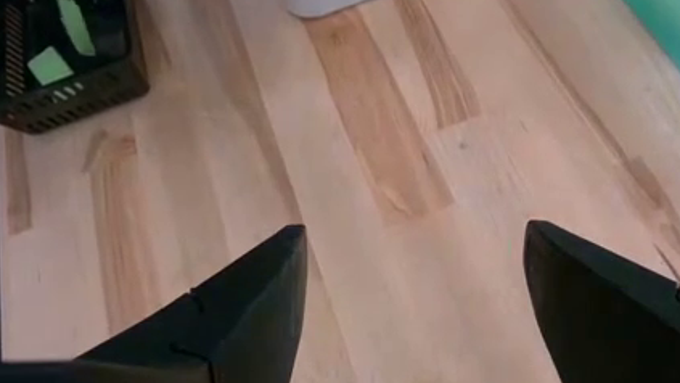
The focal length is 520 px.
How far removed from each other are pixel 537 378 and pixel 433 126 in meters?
0.155

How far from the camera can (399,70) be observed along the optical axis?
1.139 feet

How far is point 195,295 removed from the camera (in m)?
0.076

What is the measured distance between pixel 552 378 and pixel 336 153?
6.84 inches

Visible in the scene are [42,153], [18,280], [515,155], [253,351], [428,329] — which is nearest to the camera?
[253,351]

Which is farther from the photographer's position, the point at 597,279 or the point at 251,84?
the point at 251,84

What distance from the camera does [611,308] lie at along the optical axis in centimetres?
7.7

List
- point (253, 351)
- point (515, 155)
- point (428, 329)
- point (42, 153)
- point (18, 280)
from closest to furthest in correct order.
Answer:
point (253, 351) → point (428, 329) → point (515, 155) → point (18, 280) → point (42, 153)

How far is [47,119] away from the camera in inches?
14.00

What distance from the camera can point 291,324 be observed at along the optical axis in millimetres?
93

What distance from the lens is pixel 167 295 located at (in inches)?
12.26

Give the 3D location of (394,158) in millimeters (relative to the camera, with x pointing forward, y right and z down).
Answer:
(321, 34, -20)

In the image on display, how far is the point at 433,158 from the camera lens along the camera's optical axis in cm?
31.7

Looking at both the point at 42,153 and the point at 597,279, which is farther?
the point at 42,153

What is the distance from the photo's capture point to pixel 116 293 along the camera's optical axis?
31.8cm

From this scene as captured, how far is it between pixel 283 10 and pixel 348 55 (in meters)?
0.068

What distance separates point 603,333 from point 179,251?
0.277 meters

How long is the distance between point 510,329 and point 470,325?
21mm

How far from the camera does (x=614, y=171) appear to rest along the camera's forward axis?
293 mm

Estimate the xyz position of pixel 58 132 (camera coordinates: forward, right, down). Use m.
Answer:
(0.375, -0.195, -0.041)

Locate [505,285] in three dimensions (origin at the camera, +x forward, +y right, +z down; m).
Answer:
(0.279, 0.089, 0.050)

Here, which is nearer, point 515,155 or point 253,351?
point 253,351
